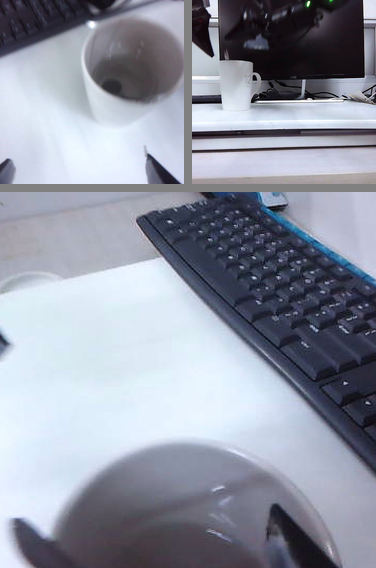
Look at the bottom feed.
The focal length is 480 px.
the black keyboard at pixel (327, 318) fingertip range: 32.2 cm
